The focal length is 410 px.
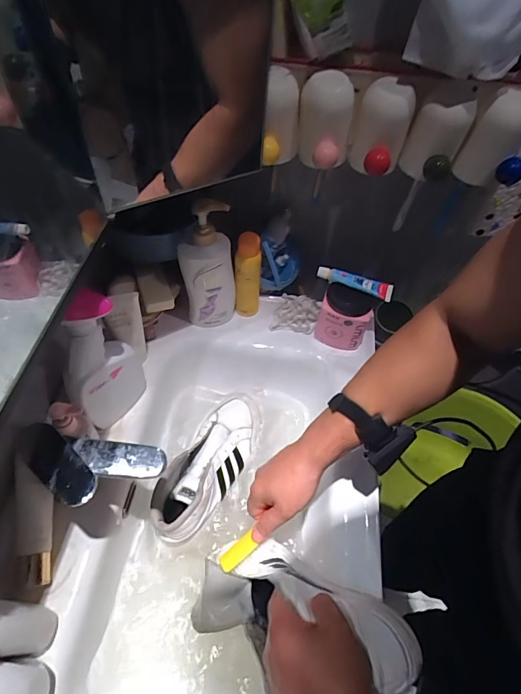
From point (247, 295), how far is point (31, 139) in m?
0.517

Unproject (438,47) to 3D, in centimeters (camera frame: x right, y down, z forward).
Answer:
(20.1, -33.8, 45.8)

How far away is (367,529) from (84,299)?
0.476m

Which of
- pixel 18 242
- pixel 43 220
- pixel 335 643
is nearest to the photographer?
pixel 335 643

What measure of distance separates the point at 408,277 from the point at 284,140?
1.517ft

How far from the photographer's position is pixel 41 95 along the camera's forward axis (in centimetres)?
87.5

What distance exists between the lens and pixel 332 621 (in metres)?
0.386

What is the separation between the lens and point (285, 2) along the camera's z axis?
0.505 metres

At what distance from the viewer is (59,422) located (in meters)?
0.525

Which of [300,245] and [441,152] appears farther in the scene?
[300,245]

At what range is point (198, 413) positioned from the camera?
30.65 inches

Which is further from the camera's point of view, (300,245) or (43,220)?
(43,220)

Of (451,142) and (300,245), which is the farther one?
(300,245)

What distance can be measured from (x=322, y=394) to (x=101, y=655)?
0.515 m

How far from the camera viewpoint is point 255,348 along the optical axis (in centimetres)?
76.8

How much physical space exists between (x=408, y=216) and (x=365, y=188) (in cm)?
11.2

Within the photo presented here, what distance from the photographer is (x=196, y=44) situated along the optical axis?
2.173 ft

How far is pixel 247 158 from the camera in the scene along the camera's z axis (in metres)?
0.782

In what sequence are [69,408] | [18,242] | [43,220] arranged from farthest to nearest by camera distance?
[43,220]
[18,242]
[69,408]

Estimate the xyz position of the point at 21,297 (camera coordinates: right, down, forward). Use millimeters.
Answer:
(-456, -95, 776)

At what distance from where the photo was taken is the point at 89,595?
52.9 centimetres

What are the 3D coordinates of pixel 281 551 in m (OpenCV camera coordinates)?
(0.028, 0.268, 0.533)

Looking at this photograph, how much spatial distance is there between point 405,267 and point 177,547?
2.286 ft
